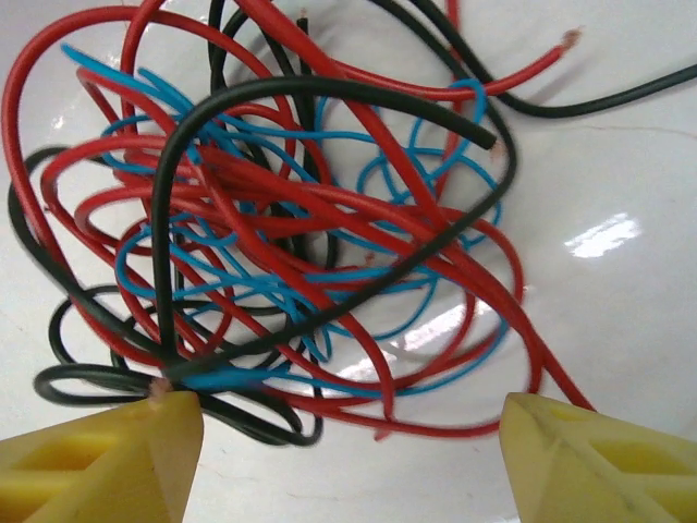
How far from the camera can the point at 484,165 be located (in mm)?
124

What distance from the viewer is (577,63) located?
4.38 inches

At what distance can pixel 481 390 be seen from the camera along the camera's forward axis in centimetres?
14.7

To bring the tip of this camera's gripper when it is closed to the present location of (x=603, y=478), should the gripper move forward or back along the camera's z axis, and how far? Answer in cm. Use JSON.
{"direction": "back", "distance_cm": 3.4}

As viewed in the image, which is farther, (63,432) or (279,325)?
(279,325)

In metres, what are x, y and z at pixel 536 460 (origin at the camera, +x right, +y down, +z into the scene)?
(0.035, 0.037, 0.078)

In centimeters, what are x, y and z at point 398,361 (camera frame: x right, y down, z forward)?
(1.8, 3.5, 15.0)

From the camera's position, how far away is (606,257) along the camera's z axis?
125mm

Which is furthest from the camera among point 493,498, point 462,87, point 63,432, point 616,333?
point 493,498

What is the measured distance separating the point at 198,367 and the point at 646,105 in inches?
5.08

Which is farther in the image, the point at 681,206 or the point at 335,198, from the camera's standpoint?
the point at 681,206

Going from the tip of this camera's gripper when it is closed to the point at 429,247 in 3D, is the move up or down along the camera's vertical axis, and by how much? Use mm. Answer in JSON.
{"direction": "up", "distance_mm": 36}

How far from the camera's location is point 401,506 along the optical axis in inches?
6.73

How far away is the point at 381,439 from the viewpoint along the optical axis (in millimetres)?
162

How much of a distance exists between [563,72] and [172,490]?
0.441 ft

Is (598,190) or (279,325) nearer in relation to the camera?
(598,190)

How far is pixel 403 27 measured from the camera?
11.6 cm

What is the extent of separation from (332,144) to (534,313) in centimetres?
8.2

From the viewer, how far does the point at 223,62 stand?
123 millimetres

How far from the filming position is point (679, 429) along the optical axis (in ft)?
0.456

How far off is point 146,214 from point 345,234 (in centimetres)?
6.4

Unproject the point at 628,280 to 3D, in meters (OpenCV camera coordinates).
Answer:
(0.084, 0.006, 0.126)

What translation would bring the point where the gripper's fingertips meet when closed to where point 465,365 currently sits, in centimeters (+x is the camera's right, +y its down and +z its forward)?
(3.9, 0.2, 5.1)

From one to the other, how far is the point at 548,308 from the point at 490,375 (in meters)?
0.030

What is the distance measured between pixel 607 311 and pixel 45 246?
0.506ft

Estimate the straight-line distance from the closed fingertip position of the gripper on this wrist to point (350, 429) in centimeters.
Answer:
7.6

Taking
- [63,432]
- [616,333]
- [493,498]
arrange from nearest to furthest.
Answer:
1. [63,432]
2. [616,333]
3. [493,498]
